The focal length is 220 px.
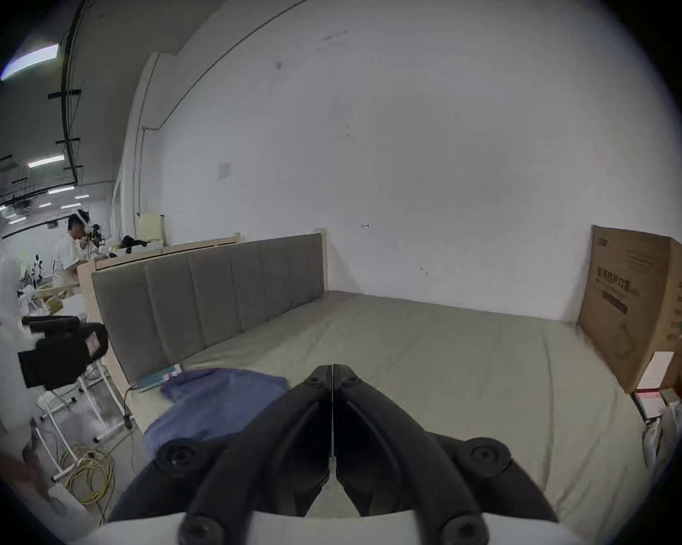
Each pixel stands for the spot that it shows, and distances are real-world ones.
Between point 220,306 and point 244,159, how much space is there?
1.403 meters

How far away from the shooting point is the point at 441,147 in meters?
0.877

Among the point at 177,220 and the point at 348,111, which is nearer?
the point at 348,111

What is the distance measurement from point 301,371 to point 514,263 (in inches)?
40.31

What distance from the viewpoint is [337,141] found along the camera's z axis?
1.132 m

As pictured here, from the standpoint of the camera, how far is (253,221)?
1.595 metres

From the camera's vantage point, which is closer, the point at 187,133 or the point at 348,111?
the point at 348,111

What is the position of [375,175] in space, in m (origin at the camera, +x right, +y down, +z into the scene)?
(0.187, -0.519, 1.081)

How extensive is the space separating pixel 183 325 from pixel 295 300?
1.897ft

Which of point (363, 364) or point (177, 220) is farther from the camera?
point (177, 220)

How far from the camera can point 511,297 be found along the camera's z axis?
0.851 meters

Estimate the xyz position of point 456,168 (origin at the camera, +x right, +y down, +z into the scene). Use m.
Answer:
(0.555, -0.498, 0.870)

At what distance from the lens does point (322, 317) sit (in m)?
0.946

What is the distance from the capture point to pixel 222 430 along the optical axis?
0.337 metres

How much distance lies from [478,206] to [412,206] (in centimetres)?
33.0

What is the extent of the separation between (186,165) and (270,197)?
5.891 ft

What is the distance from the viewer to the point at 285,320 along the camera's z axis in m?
0.918

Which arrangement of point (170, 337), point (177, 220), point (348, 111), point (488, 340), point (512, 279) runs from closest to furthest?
point (170, 337)
point (488, 340)
point (512, 279)
point (348, 111)
point (177, 220)

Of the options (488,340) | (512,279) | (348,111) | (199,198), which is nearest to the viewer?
(488,340)

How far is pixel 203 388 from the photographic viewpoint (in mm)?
453

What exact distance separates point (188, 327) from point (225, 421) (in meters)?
0.379

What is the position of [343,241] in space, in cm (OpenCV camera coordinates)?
(1.6, -18.4, 125.8)

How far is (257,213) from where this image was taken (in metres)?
1.559
